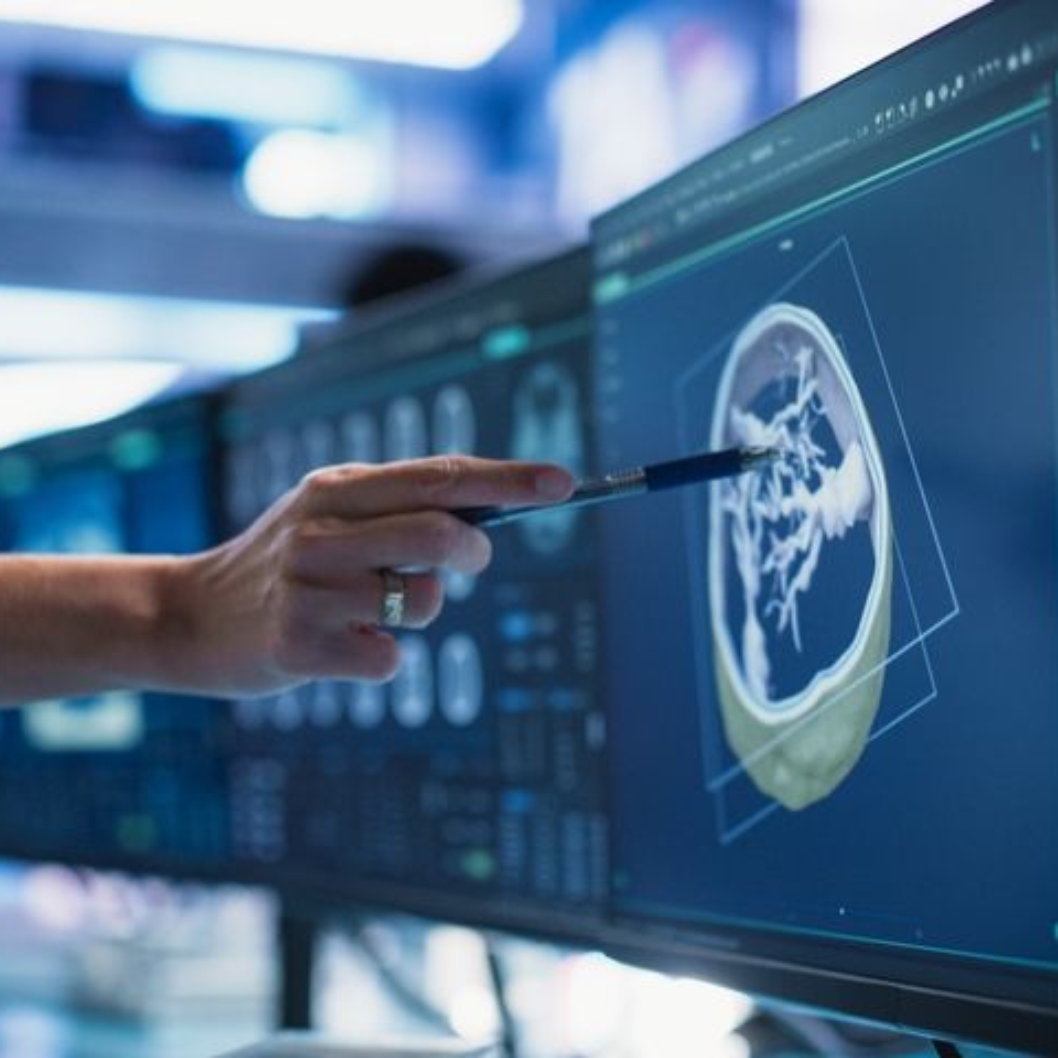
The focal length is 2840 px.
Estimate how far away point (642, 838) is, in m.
1.154
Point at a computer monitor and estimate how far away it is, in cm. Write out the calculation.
Position in the image: (499, 635)
Edges: (433, 913), (446, 292)
Apparent size = sqrt((446 - 433)^2 + (913 - 292)^2) = 621 px
True size ≈ 29.9 cm
Distance = focal length * true size / apparent size = 2840 * 29.9 / 621 = 136.7 cm
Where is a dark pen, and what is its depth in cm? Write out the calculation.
Position in the image: (635, 483)
Edges: (459, 519), (776, 452)
Apparent size = sqrt((776 - 459)^2 + (519 - 452)^2) = 324 px
True size ≈ 11.7 cm
Distance = focal length * true size / apparent size = 2840 * 11.7 / 324 = 102.6 cm
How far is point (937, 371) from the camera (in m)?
0.978
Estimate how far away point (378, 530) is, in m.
1.063
